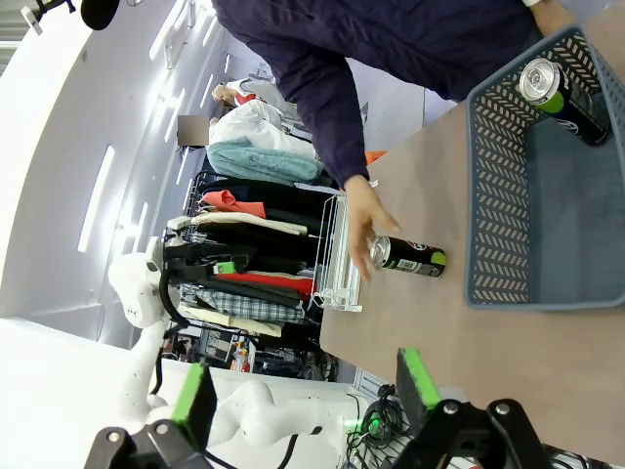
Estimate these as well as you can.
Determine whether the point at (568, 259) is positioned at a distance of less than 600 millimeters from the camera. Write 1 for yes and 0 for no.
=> 1
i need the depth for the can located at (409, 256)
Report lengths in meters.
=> Close to 0.58 meters.
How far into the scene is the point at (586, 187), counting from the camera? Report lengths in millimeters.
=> 350 millimeters or so.
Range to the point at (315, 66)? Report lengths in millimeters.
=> 628 millimeters from the camera.
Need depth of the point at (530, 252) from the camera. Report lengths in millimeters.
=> It's about 425 millimeters away.
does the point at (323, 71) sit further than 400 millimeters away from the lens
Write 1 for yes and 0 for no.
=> 1
